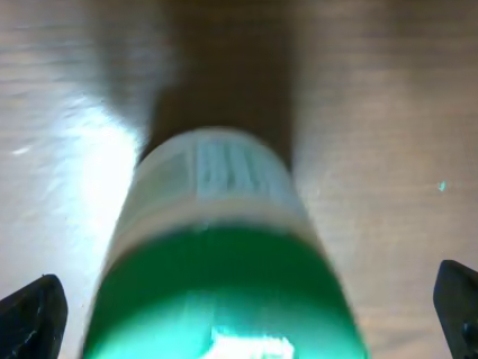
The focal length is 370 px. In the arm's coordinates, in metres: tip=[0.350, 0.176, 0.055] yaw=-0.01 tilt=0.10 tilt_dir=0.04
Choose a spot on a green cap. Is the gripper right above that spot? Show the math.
Green cap: at (224, 269)
Spot straight below the gripper: (227, 187)
Gap right in the picture ≈ -0.005 m
Gap up in the picture ≈ 0.022 m (measured parallel to the ground, though from here the point appears below the landing spot)
Picture right, in the arm's axes = (cos(yaw), sin(yaw)) = (cos(-0.01), sin(-0.01)) = (1.000, -0.010)
Picture up, in the arm's axes = (-sin(yaw), cos(yaw)) = (0.010, 1.000)
Move = gap right * picture right + gap up * picture up = -0.005 * (1.000, -0.010) + 0.022 * (0.010, 1.000) = (-0.005, 0.022) m
Target = tip + move = (0.350, 0.176) + (-0.005, 0.022) = (0.345, 0.198) m
Length of the move = sqrt((-0.005)^2 + 0.022^2) = 0.023 m
Lined up (within 0.02 m)? 0.023 >= 0.02, so no
